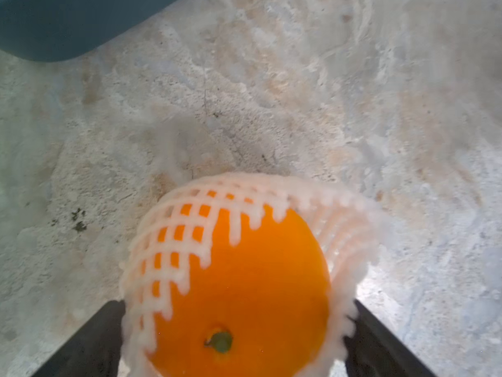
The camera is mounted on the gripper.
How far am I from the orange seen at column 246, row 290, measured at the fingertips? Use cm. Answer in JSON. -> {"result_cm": 1.5}
